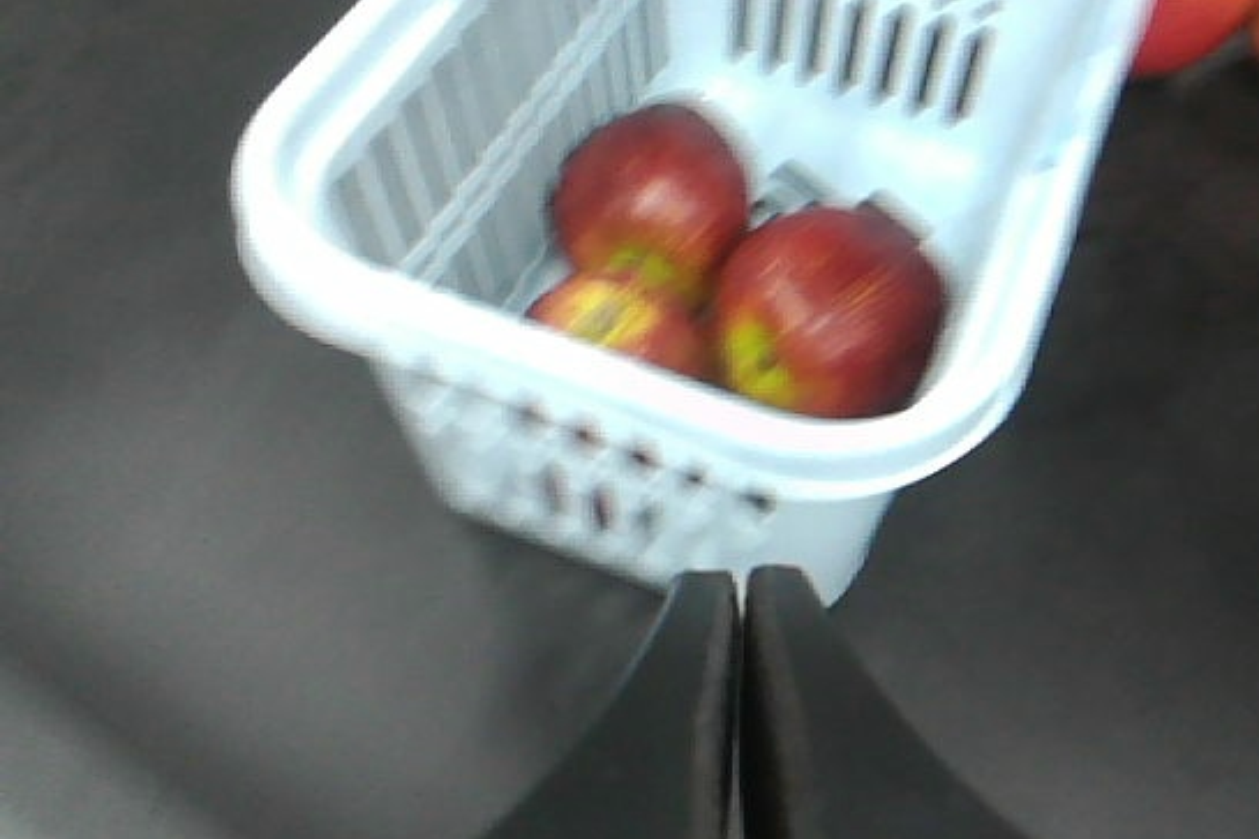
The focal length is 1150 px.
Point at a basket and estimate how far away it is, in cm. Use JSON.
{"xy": [906, 28], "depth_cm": 44.8}
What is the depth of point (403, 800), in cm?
34.0
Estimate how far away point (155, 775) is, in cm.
33.8
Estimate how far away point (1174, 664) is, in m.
0.380
